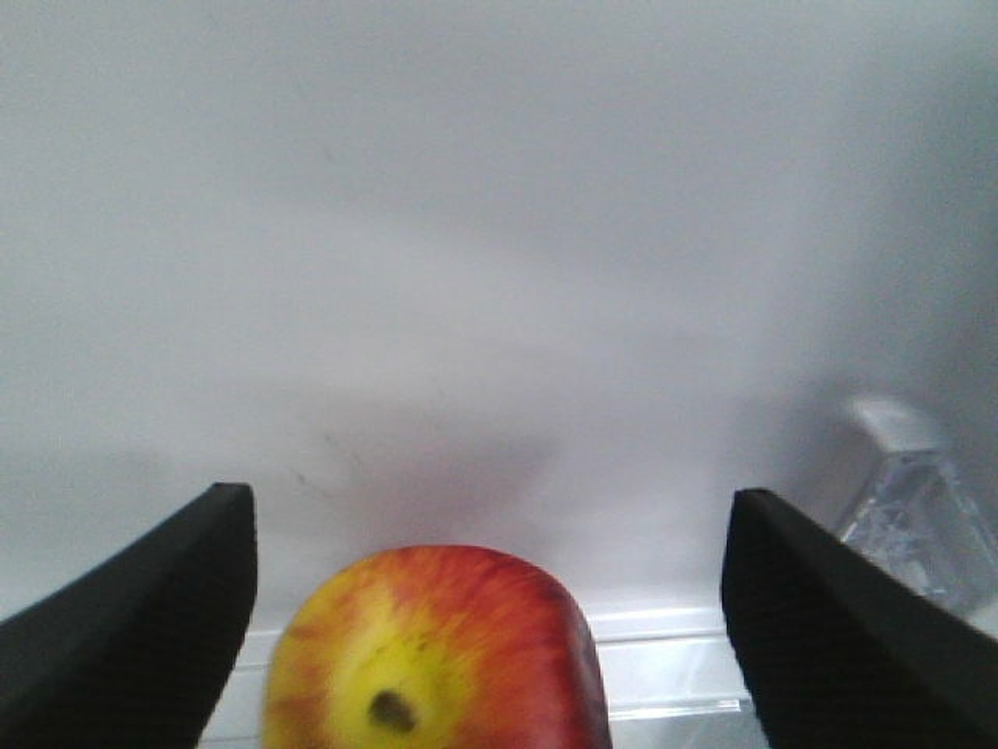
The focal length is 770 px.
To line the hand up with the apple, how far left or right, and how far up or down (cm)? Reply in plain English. Lining the jaws up with the apple requires a translation of 1.3 centimeters left and 3.7 centimeters down.
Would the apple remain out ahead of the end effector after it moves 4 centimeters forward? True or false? false
